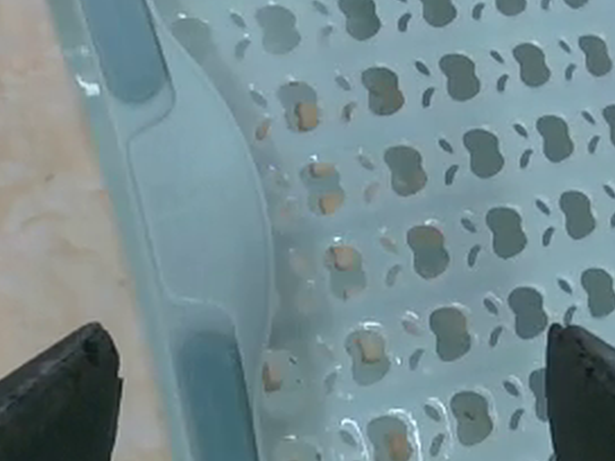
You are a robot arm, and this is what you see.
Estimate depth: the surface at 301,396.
I'd say 0.217 m.
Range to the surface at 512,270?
Approximately 0.236 m.
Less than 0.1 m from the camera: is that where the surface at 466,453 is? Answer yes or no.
No
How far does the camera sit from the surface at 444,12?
About 0.247 m.
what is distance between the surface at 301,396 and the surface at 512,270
About 0.067 m.
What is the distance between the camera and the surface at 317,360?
Estimated at 0.220 m.
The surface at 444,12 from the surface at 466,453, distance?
It comes to 0.120 m.
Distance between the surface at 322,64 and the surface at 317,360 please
Best guess: 0.078 m.
